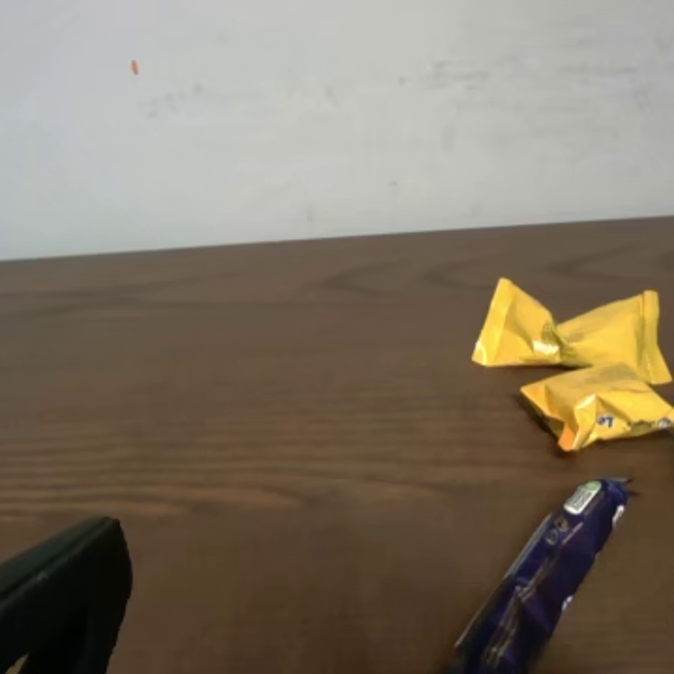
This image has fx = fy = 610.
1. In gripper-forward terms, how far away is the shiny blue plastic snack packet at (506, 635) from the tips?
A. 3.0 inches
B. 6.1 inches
A.
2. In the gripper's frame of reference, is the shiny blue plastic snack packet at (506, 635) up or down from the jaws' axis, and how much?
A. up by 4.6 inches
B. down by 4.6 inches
B.
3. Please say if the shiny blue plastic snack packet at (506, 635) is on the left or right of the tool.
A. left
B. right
B.
